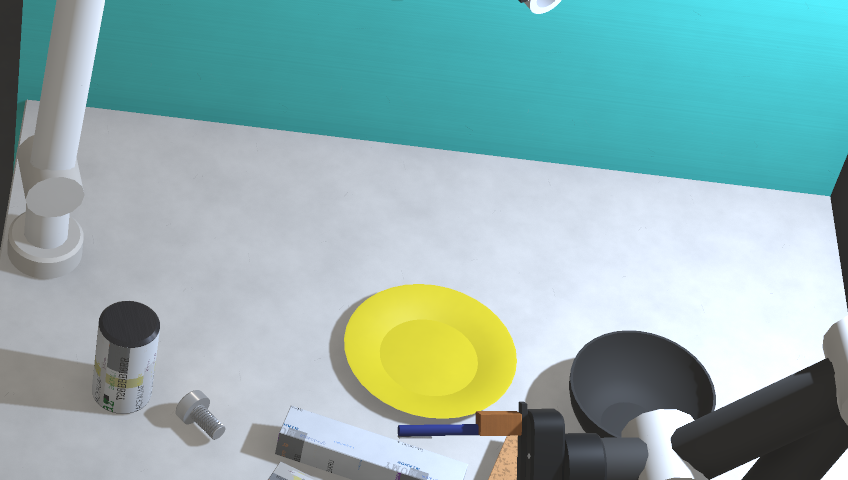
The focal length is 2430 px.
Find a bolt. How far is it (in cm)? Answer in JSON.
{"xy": [199, 413], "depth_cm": 266.8}
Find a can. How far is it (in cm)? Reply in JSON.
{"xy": [125, 357], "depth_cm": 261.0}
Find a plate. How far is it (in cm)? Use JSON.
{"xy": [430, 351], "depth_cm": 281.5}
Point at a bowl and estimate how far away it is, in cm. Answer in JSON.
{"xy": [635, 381], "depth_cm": 281.9}
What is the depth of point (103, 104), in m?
2.996
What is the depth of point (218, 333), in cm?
278.6
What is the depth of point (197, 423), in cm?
267.1
